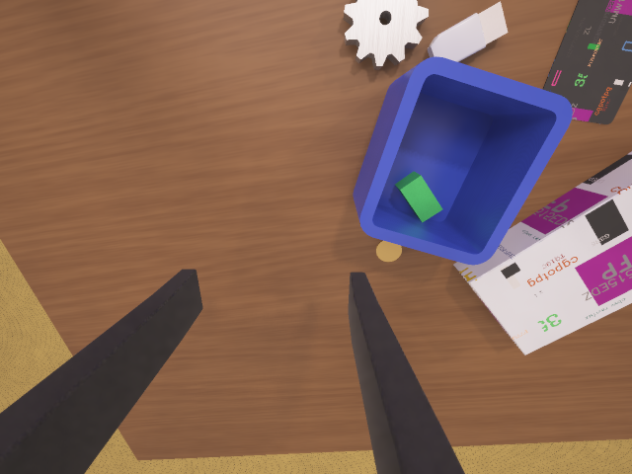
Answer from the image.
What is the distance between the camera and the box located at 562,262?
Answer:
20.2 centimeters
From this vantage point, how far off is the block located at 419,196?
Answer:
20.0 centimeters
How far away does the plug located at 469,35 sit from the point where this was shot?
Answer:
17.1 centimeters
Let me know how far beyond the gear located at 380,36 the coin located at 388,251 sits along the viewing direction.
Answer:
6.6 centimeters
how much further back is pixel 97,132 compared to the card located at 594,60
Answer:
3.6 centimeters
Is pixel 549,251 nearer the camera than pixel 521,349, or is it the reverse?
Answer:
pixel 549,251
In this picture, how far from the camera is the bin located at 458,156?
Answer:
20.6 centimeters
